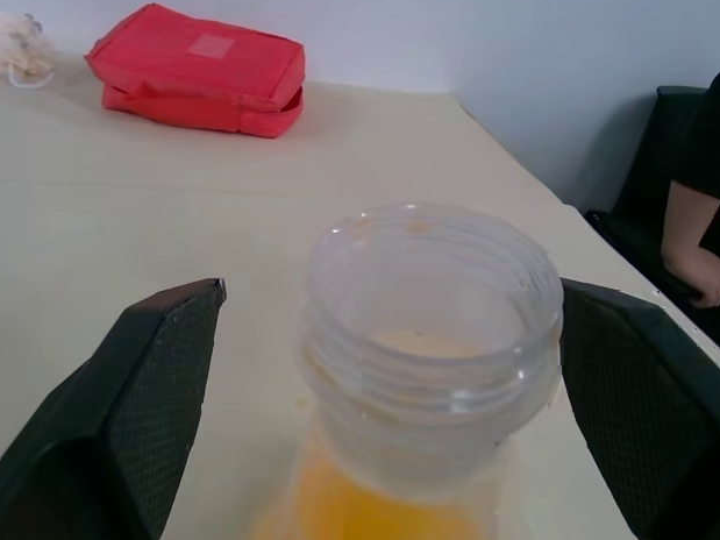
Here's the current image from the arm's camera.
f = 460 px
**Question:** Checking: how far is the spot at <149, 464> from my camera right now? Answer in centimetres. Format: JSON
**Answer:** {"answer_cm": 6.4}

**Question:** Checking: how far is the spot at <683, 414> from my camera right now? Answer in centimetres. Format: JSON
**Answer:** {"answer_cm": 6.1}

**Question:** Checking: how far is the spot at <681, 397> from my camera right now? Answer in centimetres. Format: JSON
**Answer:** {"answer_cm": 6.1}

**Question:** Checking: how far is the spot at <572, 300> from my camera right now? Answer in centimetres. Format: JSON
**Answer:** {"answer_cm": 8.9}

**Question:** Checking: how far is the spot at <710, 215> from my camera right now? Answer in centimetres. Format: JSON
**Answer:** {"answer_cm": 89.9}

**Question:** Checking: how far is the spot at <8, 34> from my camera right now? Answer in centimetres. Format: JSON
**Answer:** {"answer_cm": 55.1}

